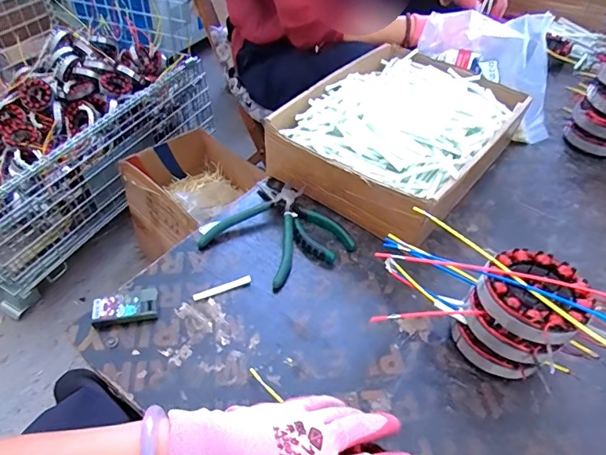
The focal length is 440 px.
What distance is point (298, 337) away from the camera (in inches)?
18.10

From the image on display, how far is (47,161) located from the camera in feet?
3.176

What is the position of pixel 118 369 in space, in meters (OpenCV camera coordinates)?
(-0.180, 0.139, 0.418)

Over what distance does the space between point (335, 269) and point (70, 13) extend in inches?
56.27

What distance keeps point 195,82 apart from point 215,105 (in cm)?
12.1

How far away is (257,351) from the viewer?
0.442 m

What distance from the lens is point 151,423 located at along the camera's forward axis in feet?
0.929

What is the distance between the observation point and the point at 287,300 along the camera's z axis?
19.37 inches

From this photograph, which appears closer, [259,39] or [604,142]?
[604,142]

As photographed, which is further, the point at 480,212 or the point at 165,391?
the point at 480,212

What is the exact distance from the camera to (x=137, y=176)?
3.463 feet

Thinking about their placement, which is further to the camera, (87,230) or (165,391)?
(87,230)

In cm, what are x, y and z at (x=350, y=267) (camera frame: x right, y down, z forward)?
(5.4, 4.7, 52.7)

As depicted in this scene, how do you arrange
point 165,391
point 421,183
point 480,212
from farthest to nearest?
point 480,212 → point 421,183 → point 165,391

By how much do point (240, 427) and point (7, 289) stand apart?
0.974m

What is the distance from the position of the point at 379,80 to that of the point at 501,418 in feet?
1.526

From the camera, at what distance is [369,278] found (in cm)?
51.9

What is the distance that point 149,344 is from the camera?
1.441 feet

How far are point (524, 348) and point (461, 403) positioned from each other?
7.8 centimetres

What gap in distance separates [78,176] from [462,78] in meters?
0.882

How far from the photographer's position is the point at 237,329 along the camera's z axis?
459 mm

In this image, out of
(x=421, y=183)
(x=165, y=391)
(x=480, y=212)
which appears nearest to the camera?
(x=165, y=391)

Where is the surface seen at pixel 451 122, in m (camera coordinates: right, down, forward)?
(0.189, -0.134, 0.585)
